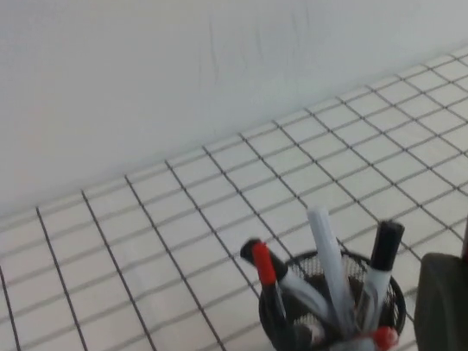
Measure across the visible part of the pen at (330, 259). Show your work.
Real size ≈ 8.1 cm
Edges: (315, 207), (352, 334)
Size in the image = √((352 − 315)² + (334 − 207)²) = 132 px
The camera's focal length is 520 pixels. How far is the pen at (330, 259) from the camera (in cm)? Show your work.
Distance = focal length × real size / size in the image = 520 × 8.1 / 132 = 31.9 cm
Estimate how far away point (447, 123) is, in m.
0.624
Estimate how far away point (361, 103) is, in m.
0.669
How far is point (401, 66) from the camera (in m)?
0.721
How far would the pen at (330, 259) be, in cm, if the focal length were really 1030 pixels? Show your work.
Distance = focal length × real size / size in the image = 1030 × 8.1 / 132 = 63.2 cm
